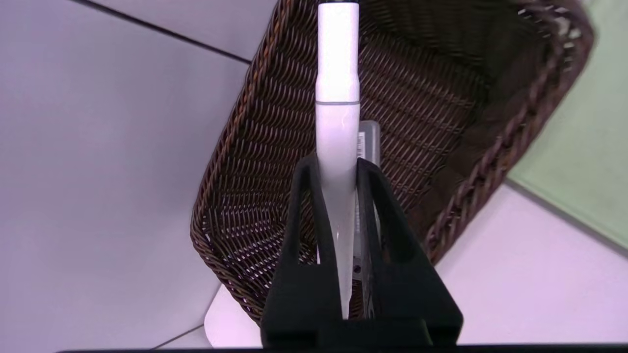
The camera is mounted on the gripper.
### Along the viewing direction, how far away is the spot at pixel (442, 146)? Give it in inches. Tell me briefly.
I'd say 10.7 in.

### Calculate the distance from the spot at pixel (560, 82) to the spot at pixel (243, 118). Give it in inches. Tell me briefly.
Around 8.3 in, point to point.

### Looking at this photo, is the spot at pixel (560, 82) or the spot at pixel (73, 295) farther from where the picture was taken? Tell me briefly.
I think the spot at pixel (73, 295).

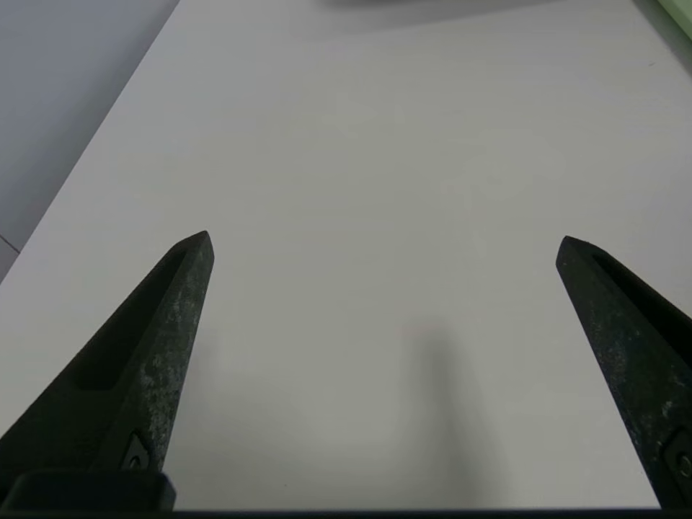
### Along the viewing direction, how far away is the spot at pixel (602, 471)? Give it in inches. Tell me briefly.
I'd say 6.1 in.

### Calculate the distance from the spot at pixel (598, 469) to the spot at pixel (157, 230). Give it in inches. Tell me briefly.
Around 9.8 in, point to point.

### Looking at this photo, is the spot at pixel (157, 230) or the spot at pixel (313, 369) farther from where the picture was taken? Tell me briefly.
I think the spot at pixel (157, 230).

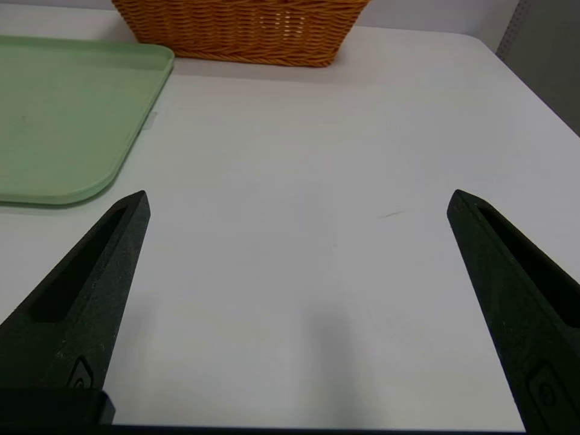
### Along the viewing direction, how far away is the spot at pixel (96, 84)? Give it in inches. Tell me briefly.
I'd say 14.8 in.

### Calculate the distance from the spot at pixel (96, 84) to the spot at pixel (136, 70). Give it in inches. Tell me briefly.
Around 1.9 in, point to point.

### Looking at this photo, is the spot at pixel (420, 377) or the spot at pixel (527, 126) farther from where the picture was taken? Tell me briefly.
I think the spot at pixel (527, 126).

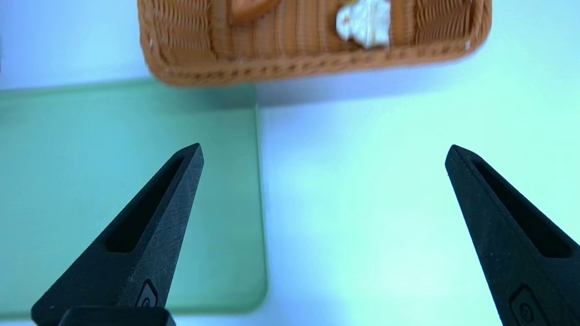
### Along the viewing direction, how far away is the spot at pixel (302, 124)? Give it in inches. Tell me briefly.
I'd say 14.1 in.

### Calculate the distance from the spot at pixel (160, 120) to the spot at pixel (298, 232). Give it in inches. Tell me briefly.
Around 8.0 in, point to point.

